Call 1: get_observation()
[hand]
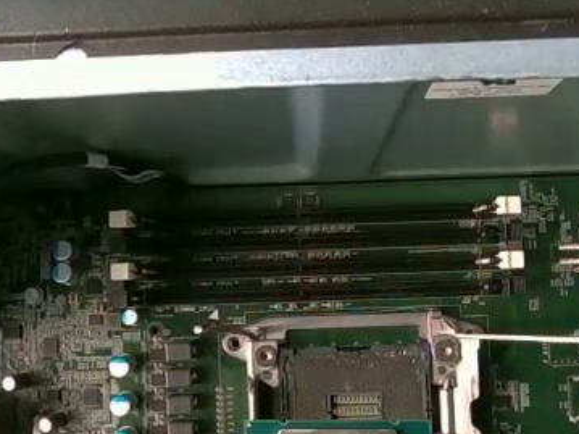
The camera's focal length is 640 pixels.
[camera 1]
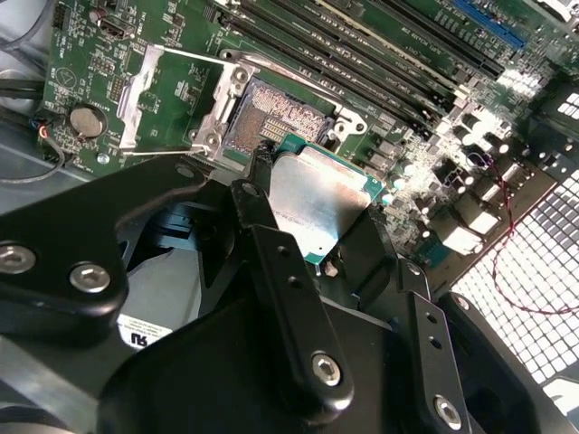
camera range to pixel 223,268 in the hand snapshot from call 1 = 10.1 in
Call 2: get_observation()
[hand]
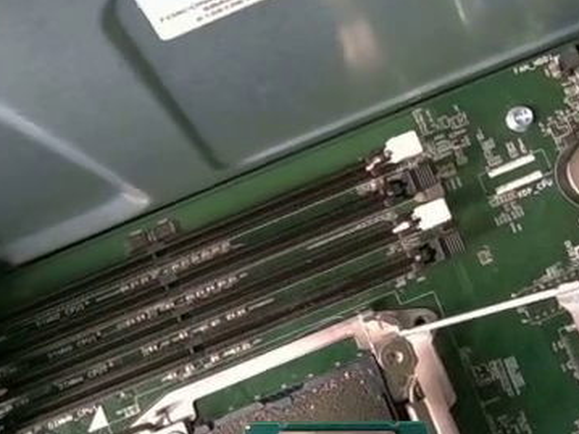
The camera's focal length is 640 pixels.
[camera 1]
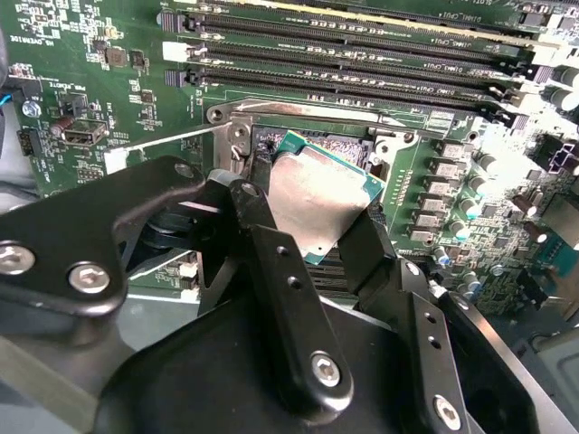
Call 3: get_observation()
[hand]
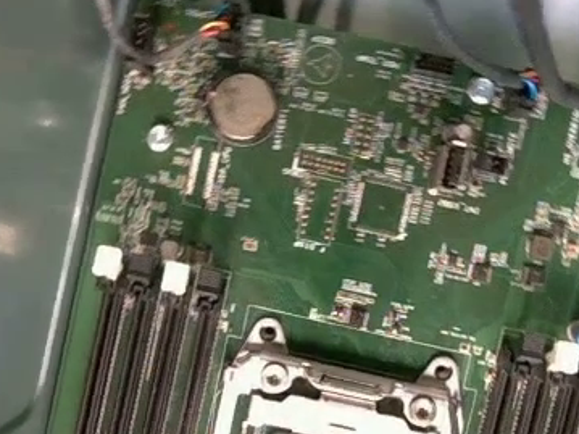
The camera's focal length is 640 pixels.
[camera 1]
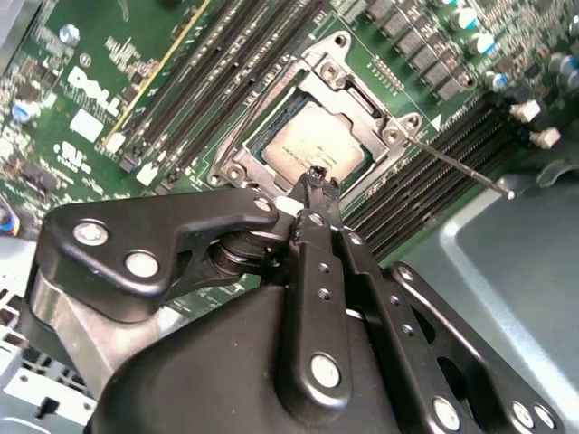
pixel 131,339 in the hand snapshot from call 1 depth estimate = 10.0 in
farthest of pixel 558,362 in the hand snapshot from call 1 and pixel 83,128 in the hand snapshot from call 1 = Pixel 558,362 in the hand snapshot from call 1
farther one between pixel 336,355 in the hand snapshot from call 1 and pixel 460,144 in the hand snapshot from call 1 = Pixel 336,355 in the hand snapshot from call 1
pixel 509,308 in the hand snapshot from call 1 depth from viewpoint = 9.9 in
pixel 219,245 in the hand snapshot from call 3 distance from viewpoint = 7.9 in
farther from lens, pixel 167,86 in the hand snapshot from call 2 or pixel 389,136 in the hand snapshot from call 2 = Pixel 389,136 in the hand snapshot from call 2
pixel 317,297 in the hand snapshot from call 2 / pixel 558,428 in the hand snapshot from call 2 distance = 3.2 in
